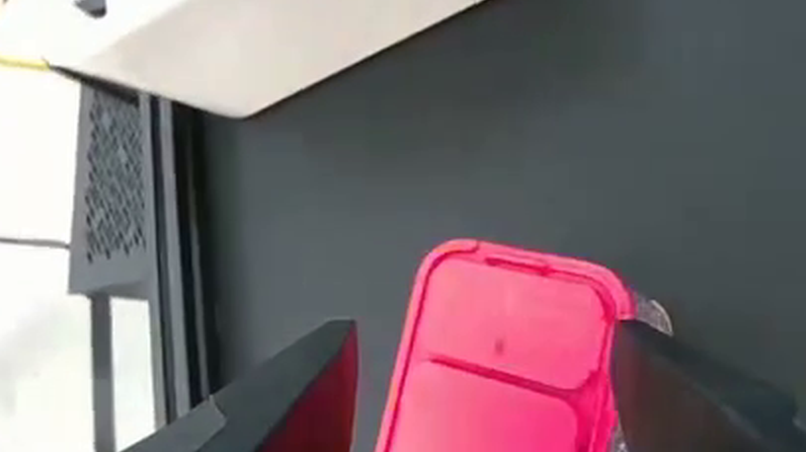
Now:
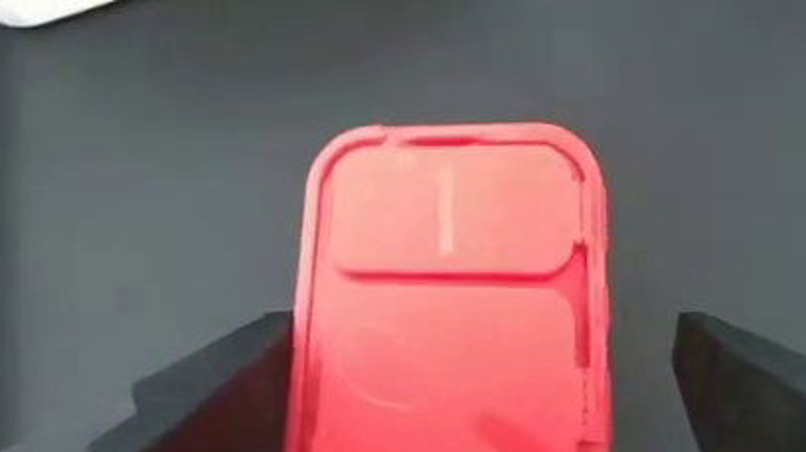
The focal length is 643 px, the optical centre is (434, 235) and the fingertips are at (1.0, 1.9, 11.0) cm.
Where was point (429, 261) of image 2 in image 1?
[485, 360]
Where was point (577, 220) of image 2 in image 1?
[597, 352]
